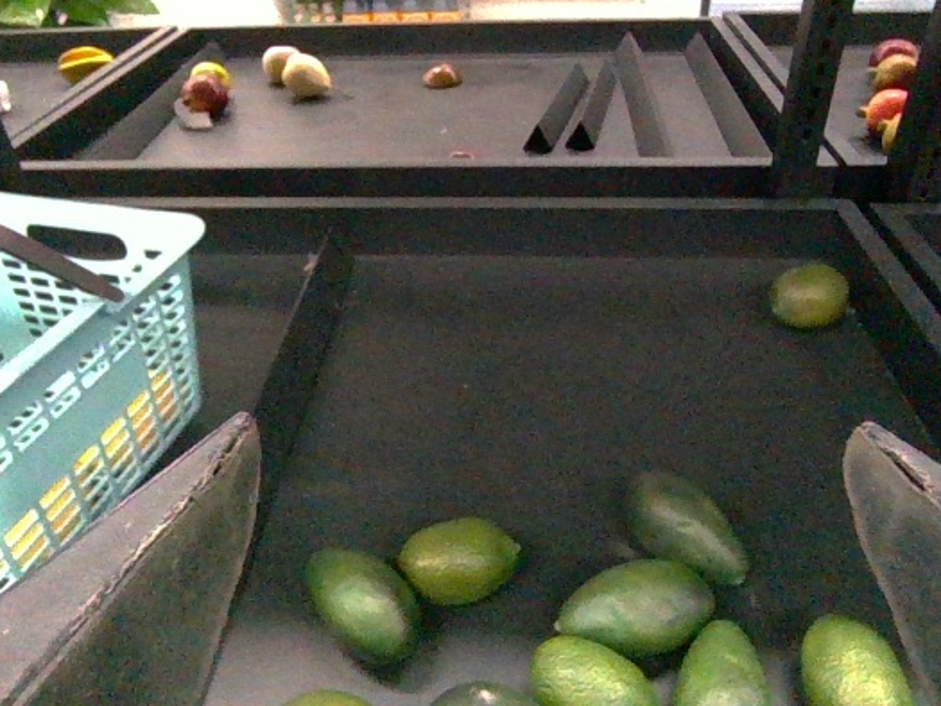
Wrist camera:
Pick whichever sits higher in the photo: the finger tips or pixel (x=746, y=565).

the finger tips

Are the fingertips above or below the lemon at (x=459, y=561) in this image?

above

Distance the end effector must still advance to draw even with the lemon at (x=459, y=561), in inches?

around 10.0 in

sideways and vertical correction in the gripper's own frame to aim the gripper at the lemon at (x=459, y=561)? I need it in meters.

left: 0.033 m, then down: 0.342 m

